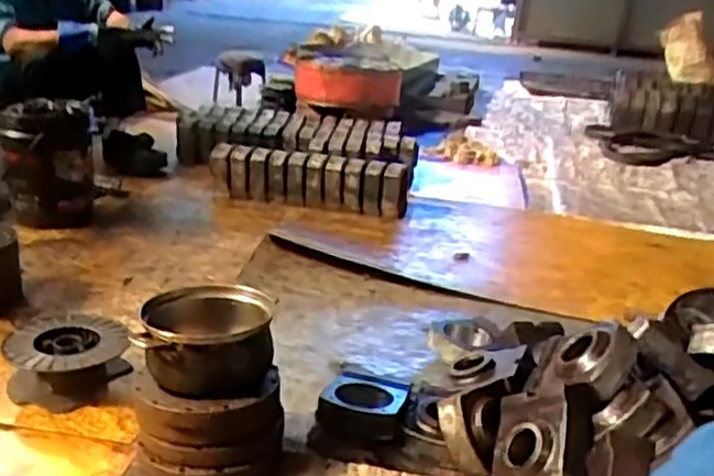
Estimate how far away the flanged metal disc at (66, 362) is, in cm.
135.1
